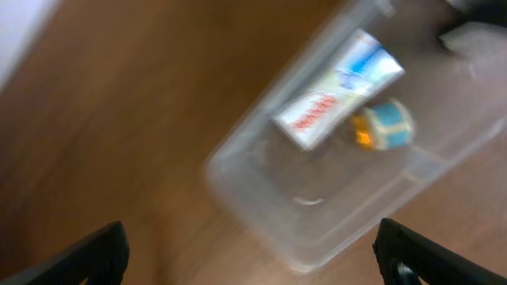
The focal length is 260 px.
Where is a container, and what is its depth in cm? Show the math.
Location: (310, 197)
Edges: (262, 236), (441, 49)
Apparent span = √((441 - 262)² + (236 - 49)²) = 259 px
Actual span ≈ 29.8 cm
Distance from the camera = focal length × actual span / apparent span = 260 × 29.8 / 259 = 29.9 cm
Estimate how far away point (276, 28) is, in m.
0.307
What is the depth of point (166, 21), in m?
0.341
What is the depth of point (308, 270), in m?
0.326
